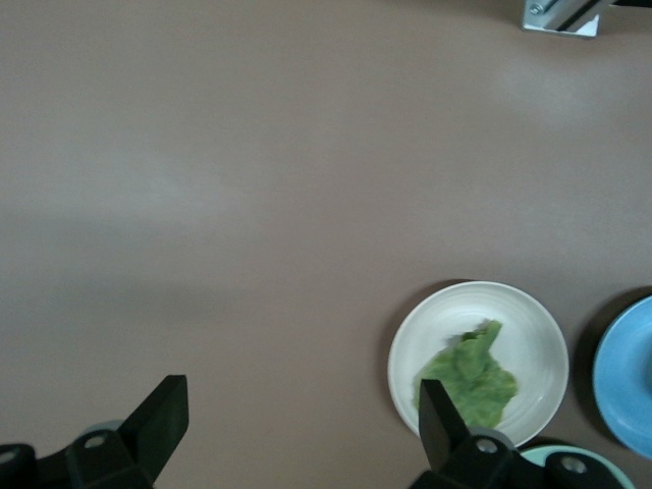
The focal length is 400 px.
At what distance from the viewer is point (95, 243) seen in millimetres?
457

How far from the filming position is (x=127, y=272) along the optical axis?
458 millimetres

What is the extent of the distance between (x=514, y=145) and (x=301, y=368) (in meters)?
0.353

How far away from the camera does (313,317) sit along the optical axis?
457 mm

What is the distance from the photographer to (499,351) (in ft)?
1.476

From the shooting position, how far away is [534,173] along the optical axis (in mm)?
444

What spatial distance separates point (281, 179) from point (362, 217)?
3.98 inches

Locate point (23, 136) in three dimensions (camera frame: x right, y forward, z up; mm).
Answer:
(-353, 452, 130)

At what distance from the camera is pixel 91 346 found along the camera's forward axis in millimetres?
464

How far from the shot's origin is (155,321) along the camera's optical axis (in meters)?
0.461

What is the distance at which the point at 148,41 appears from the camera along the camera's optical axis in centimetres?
44.5

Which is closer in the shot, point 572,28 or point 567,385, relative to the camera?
point 572,28

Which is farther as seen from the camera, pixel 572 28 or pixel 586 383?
pixel 586 383

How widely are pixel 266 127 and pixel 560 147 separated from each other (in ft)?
1.093

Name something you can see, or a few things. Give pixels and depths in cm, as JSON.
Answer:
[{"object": "lettuce", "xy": [471, 371], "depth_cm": 42.7}, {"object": "beige-pink plate", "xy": [515, 316], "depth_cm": 44.3}]

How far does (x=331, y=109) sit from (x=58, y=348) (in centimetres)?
42.6

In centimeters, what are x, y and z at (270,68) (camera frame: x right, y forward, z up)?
(-6.6, 44.4, 20.3)

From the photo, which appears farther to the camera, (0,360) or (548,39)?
(0,360)
